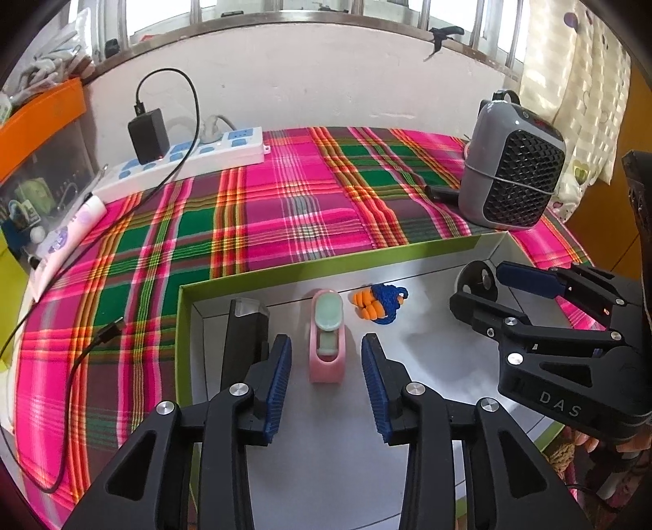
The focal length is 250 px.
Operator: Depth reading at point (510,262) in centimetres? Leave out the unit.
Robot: 15.0
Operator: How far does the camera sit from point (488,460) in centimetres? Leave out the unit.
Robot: 4.2
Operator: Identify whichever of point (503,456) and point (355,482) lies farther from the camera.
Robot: point (355,482)
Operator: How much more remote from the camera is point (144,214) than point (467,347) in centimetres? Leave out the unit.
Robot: 7.4
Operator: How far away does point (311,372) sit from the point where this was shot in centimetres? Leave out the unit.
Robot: 11.6
